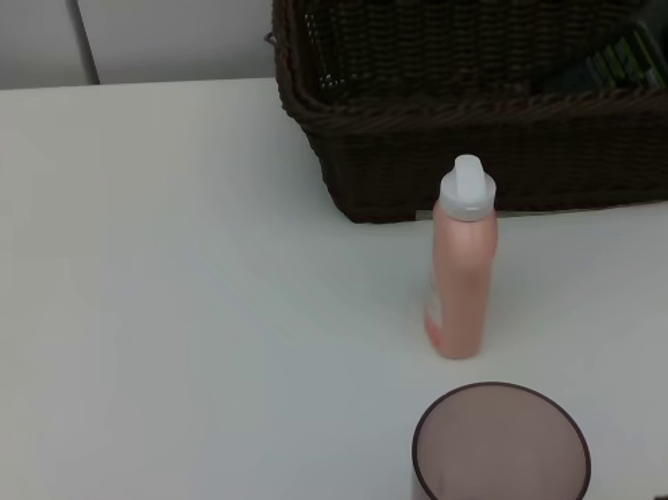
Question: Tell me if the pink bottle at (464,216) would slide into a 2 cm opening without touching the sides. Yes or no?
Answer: no

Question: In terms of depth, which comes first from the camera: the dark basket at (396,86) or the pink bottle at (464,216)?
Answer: pink bottle

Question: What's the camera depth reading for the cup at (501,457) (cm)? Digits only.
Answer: 37.0

